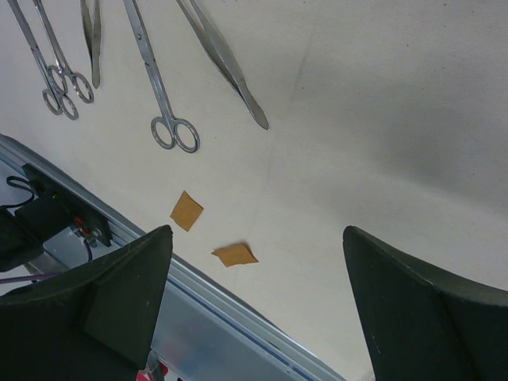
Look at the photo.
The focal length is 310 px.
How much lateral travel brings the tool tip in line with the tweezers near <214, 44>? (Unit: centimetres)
Left by 2.5 centimetres.
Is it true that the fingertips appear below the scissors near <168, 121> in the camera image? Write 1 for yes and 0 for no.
1.
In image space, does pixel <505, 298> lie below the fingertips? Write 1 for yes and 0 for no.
1.
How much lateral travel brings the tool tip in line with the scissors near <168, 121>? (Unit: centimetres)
Left by 7.2 centimetres.
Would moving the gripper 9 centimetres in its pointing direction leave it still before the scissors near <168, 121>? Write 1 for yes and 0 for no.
1
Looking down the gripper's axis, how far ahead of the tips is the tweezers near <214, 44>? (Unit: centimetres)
About 10.2 centimetres.
